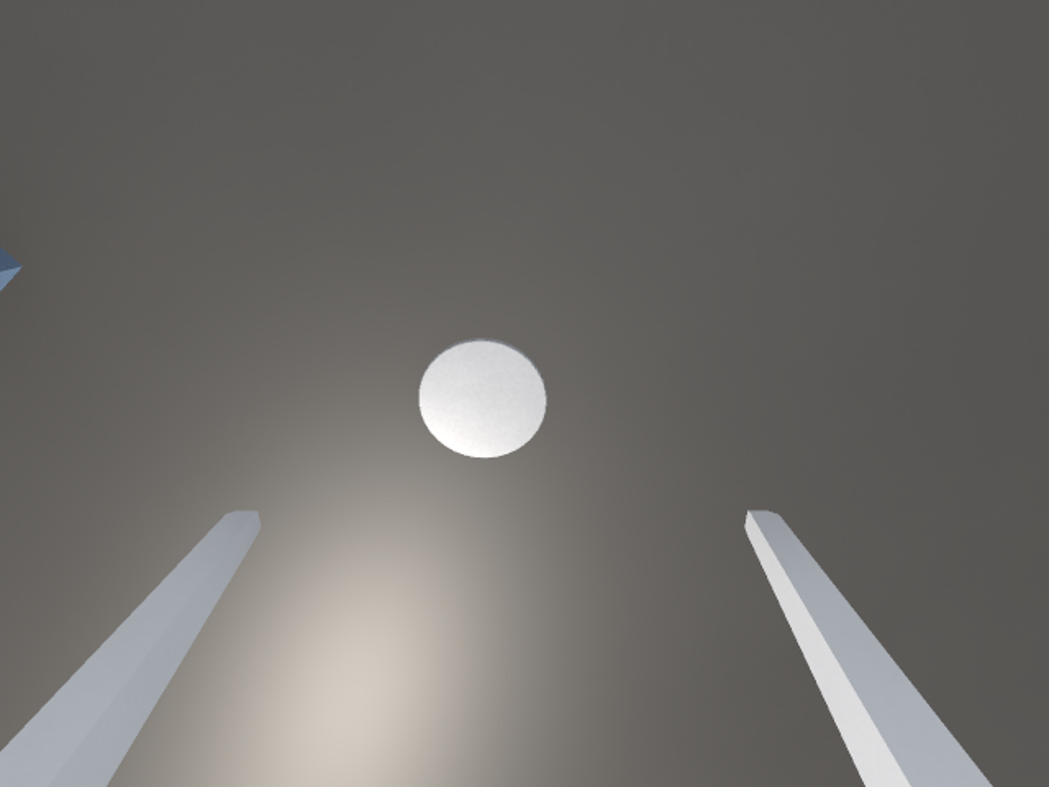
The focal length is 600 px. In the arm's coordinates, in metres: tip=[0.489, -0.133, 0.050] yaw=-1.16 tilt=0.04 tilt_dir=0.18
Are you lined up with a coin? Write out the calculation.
Coin: at (482, 397)
Spot straight below the gripper: (504, 468)
Error right in the image ≈ -0.004 m
Error up in the image ≈ 0.018 m
Image right, in the arm's axes = (cos(yaw), sin(yaw)) = (cos(-1.16), sin(-1.16)) = (0.399, -0.917)
Image up, in the arm's axes = (-sin(yaw), cos(yaw)) = (0.917, 0.399)
Move = error right × image right + error up × image up = -0.004 × (0.399, -0.917) + 0.018 × (0.917, 0.399) = (0.015, 0.011) m
New position = tip + move = (0.489, -0.133) + (0.015, 0.011) = (0.504, -0.122) m
Length of the move = √(0.015² + 0.011²) = 0.019 m
Lined up (within 0.02 m)? 0.019 < 0.02, so yes
